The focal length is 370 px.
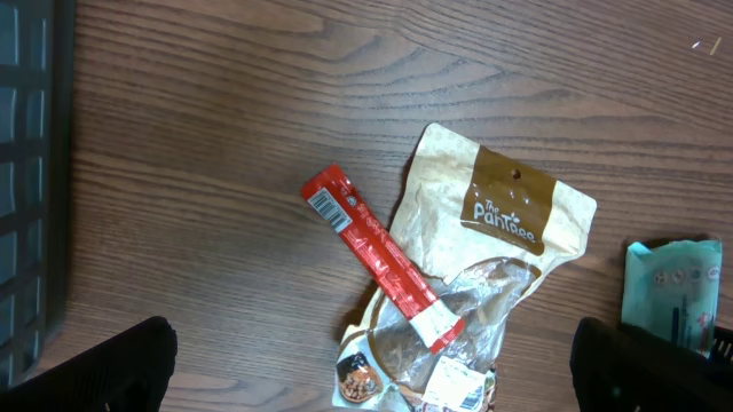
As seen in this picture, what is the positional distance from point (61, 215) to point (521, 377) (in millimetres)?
379

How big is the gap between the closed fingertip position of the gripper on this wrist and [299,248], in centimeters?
18.9

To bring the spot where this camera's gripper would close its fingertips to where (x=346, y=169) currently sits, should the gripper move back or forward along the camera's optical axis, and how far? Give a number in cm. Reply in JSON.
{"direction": "forward", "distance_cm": 17.2}

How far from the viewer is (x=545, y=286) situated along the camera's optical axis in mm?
311

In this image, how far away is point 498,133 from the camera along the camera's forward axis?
27.5cm

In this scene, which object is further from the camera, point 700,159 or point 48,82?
point 700,159

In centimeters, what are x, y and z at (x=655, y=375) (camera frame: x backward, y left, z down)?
(-6.7, -5.2, 3.1)

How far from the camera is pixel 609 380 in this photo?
0.075 m

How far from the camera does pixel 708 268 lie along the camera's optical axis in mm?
292

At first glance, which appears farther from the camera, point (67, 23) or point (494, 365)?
point (494, 365)

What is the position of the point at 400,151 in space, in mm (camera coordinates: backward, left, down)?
(-269, -23, -40)

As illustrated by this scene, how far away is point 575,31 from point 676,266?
0.203 m

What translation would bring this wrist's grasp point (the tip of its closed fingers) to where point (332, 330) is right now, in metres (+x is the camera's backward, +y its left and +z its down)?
(-0.202, 0.028, 0.065)

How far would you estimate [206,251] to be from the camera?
27.0 cm

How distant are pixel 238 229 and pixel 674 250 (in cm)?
34.1

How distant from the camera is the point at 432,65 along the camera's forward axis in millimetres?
258

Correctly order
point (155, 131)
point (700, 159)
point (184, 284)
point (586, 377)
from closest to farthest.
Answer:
point (586, 377) < point (155, 131) < point (184, 284) < point (700, 159)

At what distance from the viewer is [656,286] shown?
0.988 ft

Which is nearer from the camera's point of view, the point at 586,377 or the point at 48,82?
the point at 586,377

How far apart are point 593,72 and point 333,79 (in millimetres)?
192

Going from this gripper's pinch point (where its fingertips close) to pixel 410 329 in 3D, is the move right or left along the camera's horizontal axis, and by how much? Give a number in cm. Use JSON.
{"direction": "right", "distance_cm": 3.2}

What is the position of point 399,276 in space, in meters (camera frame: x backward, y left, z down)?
(-0.269, -0.022, 0.050)

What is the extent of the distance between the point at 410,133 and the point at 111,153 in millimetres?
204

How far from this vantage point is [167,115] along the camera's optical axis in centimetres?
24.6

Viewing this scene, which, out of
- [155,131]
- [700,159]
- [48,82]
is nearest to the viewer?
[48,82]

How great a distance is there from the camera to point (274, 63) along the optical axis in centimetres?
24.6

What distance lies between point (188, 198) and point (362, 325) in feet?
0.513
